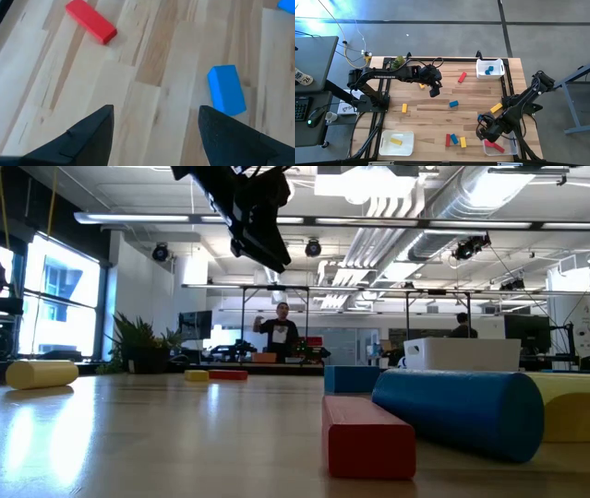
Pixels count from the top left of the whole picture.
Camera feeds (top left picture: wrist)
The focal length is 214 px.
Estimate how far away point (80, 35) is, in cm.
33.2
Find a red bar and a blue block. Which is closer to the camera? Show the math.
Red bar: pixel (91, 20), depth ≈ 32.5 cm
Blue block: pixel (226, 89), depth ≈ 26.5 cm
Comparison: 26.5 < 32.5
Closer: blue block
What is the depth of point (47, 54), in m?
0.321
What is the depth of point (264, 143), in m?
0.068
